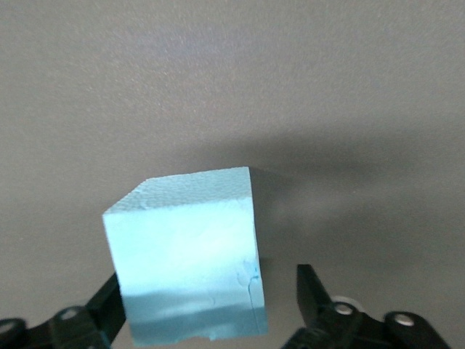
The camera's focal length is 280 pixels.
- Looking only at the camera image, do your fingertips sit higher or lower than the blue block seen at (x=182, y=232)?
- lower
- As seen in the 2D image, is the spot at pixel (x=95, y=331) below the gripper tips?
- yes
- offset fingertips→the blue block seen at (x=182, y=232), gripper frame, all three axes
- left by 9 mm, up by 47 mm, back by 56 mm
